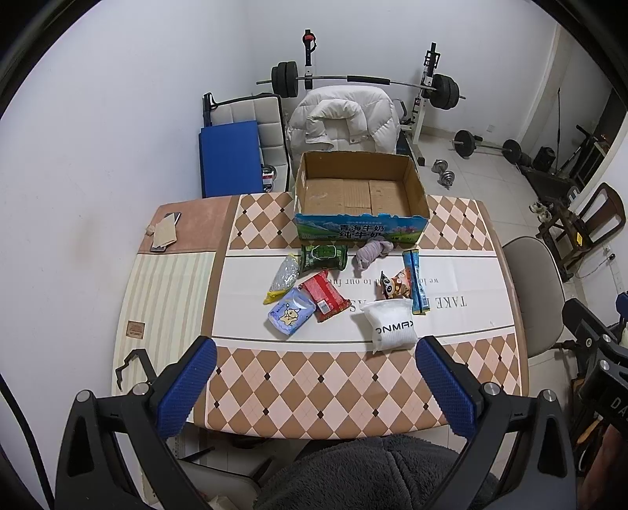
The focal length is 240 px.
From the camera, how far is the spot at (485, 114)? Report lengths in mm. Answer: In this image, the depth of the spot at (485, 114) is roughly 1778 mm.
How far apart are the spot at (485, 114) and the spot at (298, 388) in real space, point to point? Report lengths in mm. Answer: The real-world distance between the spot at (485, 114) and the spot at (298, 388) is approximately 2968 mm.
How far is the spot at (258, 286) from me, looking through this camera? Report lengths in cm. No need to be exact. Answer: The range from the camera to the spot at (258, 286) is 59 cm.
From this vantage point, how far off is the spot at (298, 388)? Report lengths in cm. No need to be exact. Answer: From where the picture was taken, the spot at (298, 388) is about 47 cm away.
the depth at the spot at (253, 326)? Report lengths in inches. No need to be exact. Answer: The spot at (253, 326) is at a depth of 21 in.
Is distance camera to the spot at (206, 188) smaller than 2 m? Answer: Yes.
